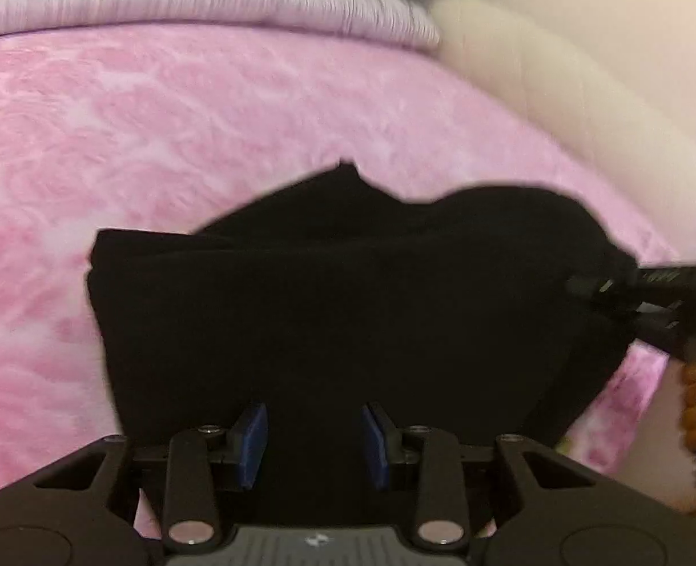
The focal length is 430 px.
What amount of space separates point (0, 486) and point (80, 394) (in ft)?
0.20

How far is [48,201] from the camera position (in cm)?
24.4

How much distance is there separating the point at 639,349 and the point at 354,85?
0.55 meters

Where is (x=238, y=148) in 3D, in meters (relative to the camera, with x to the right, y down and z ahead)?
(-0.100, -0.127, 0.375)

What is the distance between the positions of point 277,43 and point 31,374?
73.1cm

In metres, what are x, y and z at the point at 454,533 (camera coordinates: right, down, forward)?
(0.018, 0.040, 0.060)

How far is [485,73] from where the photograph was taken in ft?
3.27

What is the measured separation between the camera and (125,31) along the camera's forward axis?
54.9cm

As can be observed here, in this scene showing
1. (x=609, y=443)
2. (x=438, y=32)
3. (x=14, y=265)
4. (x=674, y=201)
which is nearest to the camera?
(x=14, y=265)

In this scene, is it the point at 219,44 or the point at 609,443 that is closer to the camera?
the point at 609,443

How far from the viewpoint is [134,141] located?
330 millimetres

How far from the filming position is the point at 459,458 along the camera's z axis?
3.41 inches

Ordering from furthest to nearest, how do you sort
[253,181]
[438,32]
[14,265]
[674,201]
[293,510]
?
[438,32]
[674,201]
[253,181]
[14,265]
[293,510]

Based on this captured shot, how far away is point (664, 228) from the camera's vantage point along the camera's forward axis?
30.58 inches

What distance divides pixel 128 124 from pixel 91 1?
42.2 cm

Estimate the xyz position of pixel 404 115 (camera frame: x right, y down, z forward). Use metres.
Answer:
(0.088, -0.255, 0.610)

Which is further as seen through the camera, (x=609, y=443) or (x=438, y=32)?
(x=438, y=32)

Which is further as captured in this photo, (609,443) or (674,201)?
(674,201)

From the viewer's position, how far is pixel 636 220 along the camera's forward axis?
73.6 centimetres

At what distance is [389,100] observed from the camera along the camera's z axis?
0.64 metres

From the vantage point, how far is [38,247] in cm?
21.5

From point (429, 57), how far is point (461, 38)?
115 mm

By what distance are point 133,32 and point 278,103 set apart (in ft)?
1.11
